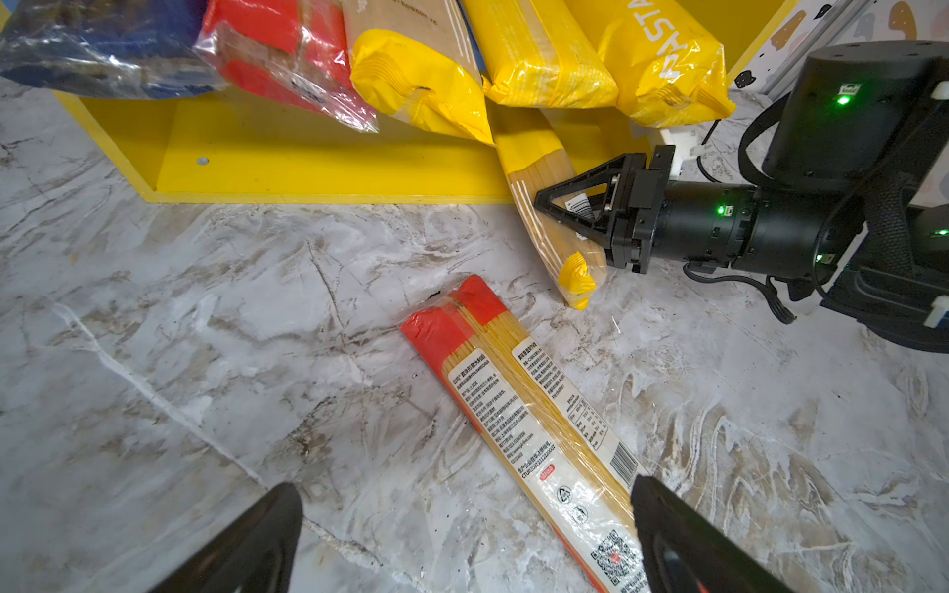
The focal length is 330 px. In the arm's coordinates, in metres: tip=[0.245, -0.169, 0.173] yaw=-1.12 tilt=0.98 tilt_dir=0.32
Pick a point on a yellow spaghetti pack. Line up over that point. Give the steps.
Yellow spaghetti pack: at (416, 77)
Going straight down, the gripper lands at: (418, 506)
Offset right in the image ≈ -0.026 m
Offset up in the image ≈ 0.176 m
Image right, in the arm's axes = (cos(yaw), sin(yaw)) = (cos(-1.12), sin(-1.12)) = (0.436, -0.900)
Image up, in the arm's axes = (-sin(yaw), cos(yaw)) = (0.900, 0.436)
Move = offset right × image right + offset up × image up = -0.026 × (0.436, -0.900) + 0.176 × (0.900, 0.436) = (0.147, 0.100) m
New position = tip + move = (0.245, -0.169) + (0.147, 0.100) = (0.392, -0.069) m
Length of the move = √(0.147² + 0.100²) = 0.178 m
Already lined up (within 0.02 m)? 0.178 ≥ 0.02, so no
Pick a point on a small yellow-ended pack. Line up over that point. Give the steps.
Small yellow-ended pack: at (660, 54)
Going straight down, the gripper lands at: (418, 506)
Offset right in the image ≈ 0.120 m
Offset up in the image ≈ 0.229 m
Image right, in the arm's axes = (cos(yaw), sin(yaw)) = (cos(-1.12), sin(-1.12)) = (0.436, -0.900)
Image up, in the arm's axes = (-sin(yaw), cos(yaw)) = (0.900, 0.436)
Move = offset right × image right + offset up × image up = 0.120 × (0.436, -0.900) + 0.229 × (0.900, 0.436) = (0.258, -0.008) m
New position = tip + move = (0.245, -0.169) + (0.258, -0.008) = (0.503, -0.177) m
Length of the move = √(0.258² + (-0.008)²) = 0.258 m
Already lined up (within 0.02 m)? 0.258 ≥ 0.02, so no
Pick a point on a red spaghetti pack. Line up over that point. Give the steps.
Red spaghetti pack: at (272, 44)
Going straight down, the gripper lands at: (418, 506)
Offset right in the image ≈ -0.094 m
Offset up in the image ≈ 0.181 m
Image right, in the arm's axes = (cos(yaw), sin(yaw)) = (cos(-1.12), sin(-1.12)) = (0.436, -0.900)
Image up, in the arm's axes = (-sin(yaw), cos(yaw)) = (0.900, 0.436)
Move = offset right × image right + offset up × image up = -0.094 × (0.436, -0.900) + 0.181 × (0.900, 0.436) = (0.122, 0.164) m
New position = tip + move = (0.245, -0.169) + (0.122, 0.164) = (0.367, -0.005) m
Length of the move = √(0.122² + 0.164²) = 0.204 m
Already lined up (within 0.02 m)? 0.204 ≥ 0.02, so no
